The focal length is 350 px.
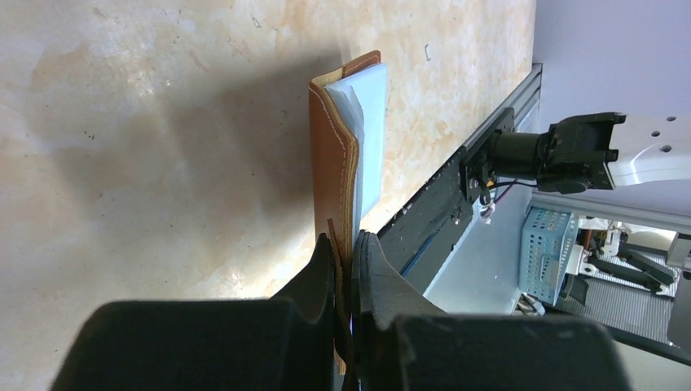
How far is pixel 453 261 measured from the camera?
0.46 m

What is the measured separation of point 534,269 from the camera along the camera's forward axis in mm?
809

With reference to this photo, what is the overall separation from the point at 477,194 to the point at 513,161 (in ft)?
0.20

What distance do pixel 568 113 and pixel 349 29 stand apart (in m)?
0.64

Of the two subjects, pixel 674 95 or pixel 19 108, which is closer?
pixel 19 108

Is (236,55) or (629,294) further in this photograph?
(629,294)

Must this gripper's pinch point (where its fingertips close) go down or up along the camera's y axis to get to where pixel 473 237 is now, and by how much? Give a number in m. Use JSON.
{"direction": "down", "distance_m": 0.042}

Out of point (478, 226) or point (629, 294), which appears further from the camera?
point (629, 294)

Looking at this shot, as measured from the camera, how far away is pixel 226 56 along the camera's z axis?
0.17m

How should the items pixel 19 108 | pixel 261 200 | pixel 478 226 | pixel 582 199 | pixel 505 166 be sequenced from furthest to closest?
pixel 582 199
pixel 478 226
pixel 505 166
pixel 261 200
pixel 19 108

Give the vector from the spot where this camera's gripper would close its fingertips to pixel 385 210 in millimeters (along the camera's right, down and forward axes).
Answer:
(29, -6, 159)

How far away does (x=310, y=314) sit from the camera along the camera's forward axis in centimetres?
6.9

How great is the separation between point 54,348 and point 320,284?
117 mm

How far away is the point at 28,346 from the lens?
0.12m

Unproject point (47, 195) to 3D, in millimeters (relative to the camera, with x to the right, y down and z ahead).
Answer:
(-106, 0, 121)

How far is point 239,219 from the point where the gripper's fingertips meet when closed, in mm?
71

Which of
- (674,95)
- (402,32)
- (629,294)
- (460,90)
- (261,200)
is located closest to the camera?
(261,200)

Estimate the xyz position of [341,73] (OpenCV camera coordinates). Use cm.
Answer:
(-0.5, -6.2, 17.8)

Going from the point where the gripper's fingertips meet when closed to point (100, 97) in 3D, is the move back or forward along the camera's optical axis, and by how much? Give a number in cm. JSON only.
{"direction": "back", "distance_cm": 2.1}

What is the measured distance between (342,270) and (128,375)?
0.251 ft

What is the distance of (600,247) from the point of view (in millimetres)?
1219

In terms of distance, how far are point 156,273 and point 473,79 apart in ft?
1.28

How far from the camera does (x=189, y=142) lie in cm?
15.8

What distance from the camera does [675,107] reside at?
592 mm

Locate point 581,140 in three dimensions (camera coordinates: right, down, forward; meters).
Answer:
(0.257, -0.062, 0.390)

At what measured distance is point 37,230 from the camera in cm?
12.1

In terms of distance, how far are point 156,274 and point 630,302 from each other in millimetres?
5531
